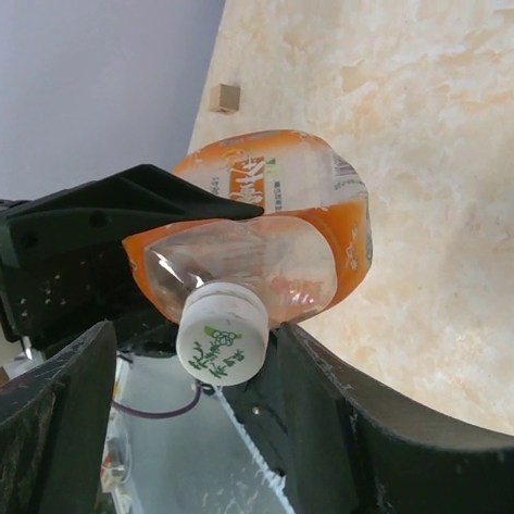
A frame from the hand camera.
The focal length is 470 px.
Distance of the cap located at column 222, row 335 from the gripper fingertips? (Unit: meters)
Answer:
0.008
